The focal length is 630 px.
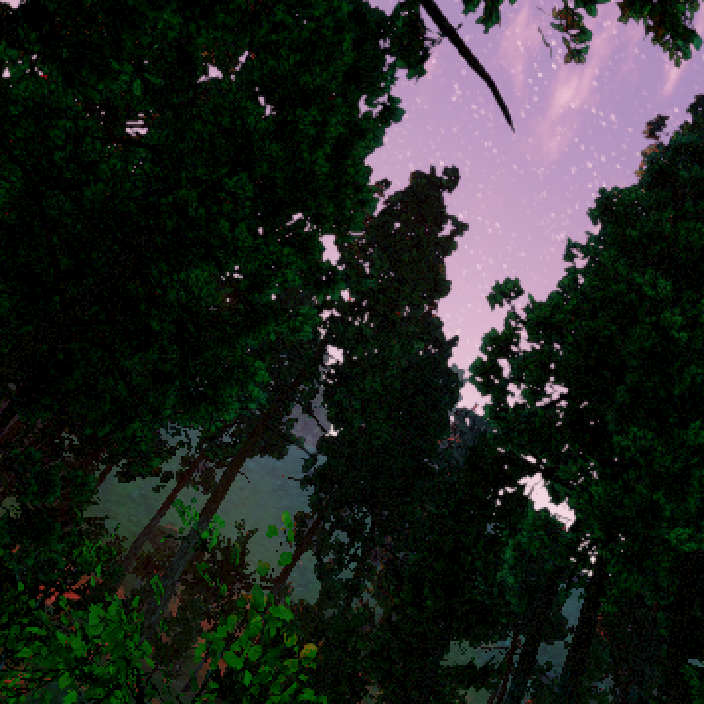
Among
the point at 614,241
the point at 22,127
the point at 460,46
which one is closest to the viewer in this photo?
the point at 460,46

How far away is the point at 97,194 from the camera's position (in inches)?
550

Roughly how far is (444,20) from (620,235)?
1849 centimetres

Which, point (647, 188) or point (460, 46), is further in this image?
point (647, 188)

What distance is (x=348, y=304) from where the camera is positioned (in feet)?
149

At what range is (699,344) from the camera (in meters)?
17.9

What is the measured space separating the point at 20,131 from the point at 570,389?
1840 cm

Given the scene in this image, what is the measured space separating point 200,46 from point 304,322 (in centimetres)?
670

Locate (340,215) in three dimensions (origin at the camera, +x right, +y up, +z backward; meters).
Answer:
(-0.16, 3.34, -15.75)

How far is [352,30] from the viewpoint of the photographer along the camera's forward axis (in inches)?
659

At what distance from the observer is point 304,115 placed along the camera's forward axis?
43.0 feet

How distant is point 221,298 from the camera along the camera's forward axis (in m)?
15.7

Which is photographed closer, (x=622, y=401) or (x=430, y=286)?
(x=622, y=401)

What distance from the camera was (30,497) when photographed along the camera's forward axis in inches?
859

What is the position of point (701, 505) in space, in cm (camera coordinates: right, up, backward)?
(1067, -469, -1775)

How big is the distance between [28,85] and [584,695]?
166 ft

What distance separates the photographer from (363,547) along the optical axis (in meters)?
42.3

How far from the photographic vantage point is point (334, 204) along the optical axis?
1538 centimetres

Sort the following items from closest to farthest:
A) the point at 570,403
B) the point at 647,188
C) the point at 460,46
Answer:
the point at 460,46, the point at 570,403, the point at 647,188

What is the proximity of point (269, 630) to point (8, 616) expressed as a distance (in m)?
23.9

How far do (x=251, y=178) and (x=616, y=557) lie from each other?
13950mm

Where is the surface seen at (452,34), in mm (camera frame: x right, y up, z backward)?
(1462, 4447, -8749)

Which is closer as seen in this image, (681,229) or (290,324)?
(290,324)
